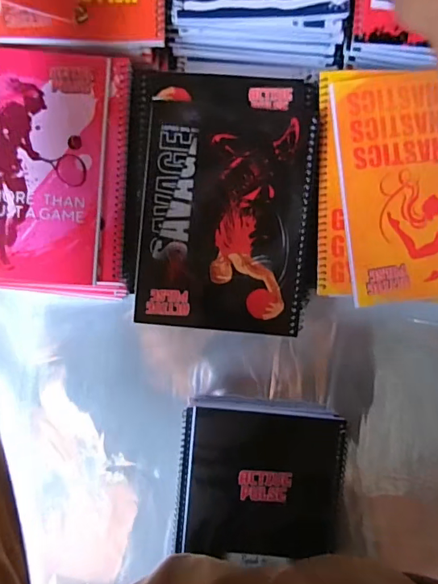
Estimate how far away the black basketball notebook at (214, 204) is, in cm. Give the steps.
Endpoints: (224, 74), (224, 331)
Real span ≈ 22.8 cm
Apparent span = 331 - 74 = 257 px
Focal length ≈ 450 px
Depth = focal length · real span / apparent span = 450 · 22.8 / 257 = 39.9 cm
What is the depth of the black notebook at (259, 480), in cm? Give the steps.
Endpoints: (178, 480), (343, 480)
Real span ≈ 16.1 cm
Apparent span = 343 - 178 = 165 px
Depth = focal length · real span / apparent span = 450 · 16.1 / 165 = 43.9 cm
